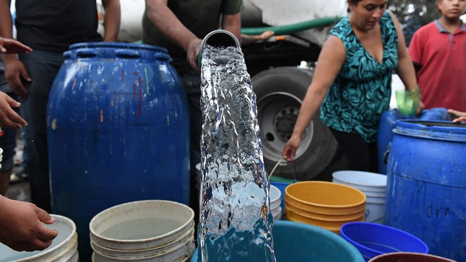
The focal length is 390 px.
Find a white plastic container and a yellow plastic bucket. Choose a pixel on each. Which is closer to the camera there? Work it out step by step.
White plastic container: pixel (144, 232), depth ≈ 131.7 cm
Yellow plastic bucket: pixel (325, 198), depth ≈ 162.1 cm
Comparison: 131.7 < 162.1
Closer to the camera: white plastic container
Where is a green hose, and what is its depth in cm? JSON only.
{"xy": [293, 26], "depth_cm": 270.1}
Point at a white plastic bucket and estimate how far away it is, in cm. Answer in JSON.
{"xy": [361, 180], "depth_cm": 178.4}
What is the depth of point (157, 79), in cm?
141.1
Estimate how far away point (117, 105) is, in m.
1.335
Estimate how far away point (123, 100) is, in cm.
134.2
